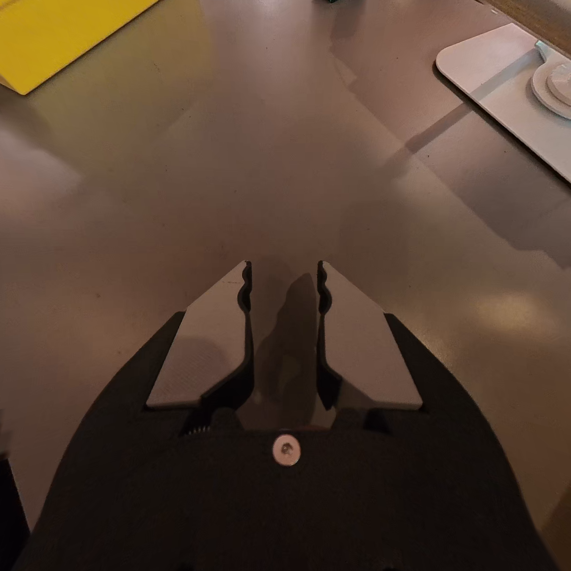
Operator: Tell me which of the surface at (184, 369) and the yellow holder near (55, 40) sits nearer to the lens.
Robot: surface at (184, 369)
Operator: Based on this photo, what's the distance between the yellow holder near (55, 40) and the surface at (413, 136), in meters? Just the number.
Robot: 0.355
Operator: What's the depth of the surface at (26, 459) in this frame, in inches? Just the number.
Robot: 5.3
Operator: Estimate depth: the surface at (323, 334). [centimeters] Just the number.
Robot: 8.4
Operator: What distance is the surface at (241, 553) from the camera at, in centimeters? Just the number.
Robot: 3.8
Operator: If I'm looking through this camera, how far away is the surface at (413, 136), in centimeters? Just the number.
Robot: 21.2
